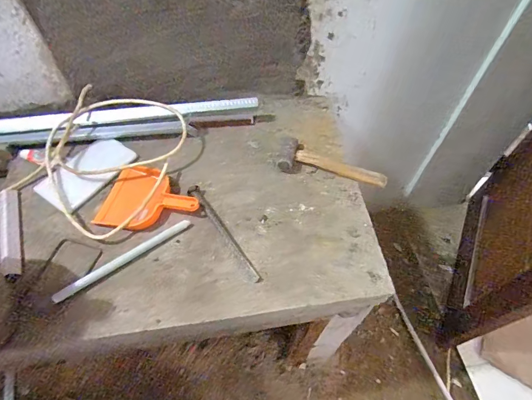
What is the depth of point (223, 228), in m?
0.707
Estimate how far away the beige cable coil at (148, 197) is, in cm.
77.1
